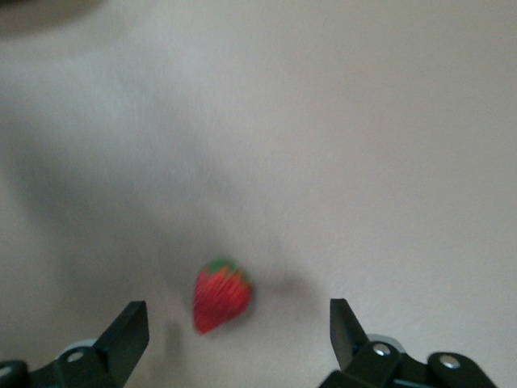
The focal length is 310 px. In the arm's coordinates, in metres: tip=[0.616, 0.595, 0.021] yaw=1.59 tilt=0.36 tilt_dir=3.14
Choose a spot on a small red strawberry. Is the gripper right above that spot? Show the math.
Small red strawberry: at (222, 294)
Where the gripper would land: (241, 306)
Error right in the picture ~ -0.010 m
Error up in the picture ~ 0.006 m
Picture right, in the arm's axes = (cos(yaw), sin(yaw)) = (cos(1.59), sin(1.59)) = (-0.019, 1.000)
Picture up, in the arm's axes = (-sin(yaw), cos(yaw)) = (-1.000, -0.019)
Move = error right * picture right + error up * picture up = -0.010 * (-0.019, 1.000) + 0.006 * (-1.000, -0.019) = (-0.006, -0.010) m
Goal = tip + move = (0.616, 0.595) + (-0.006, -0.010) = (0.610, 0.585) m
Distance to move = sqrt((-0.006)**2 + (-0.010)**2) = 0.012 m
Lined up (within 0.02 m)? 0.012 < 0.02, so yes
